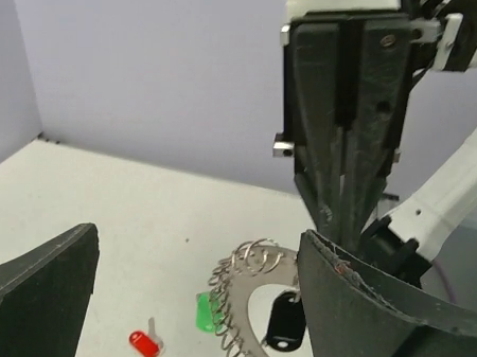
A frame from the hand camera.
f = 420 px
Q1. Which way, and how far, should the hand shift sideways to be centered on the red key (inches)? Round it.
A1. left by 3

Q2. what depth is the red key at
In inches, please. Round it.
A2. 21

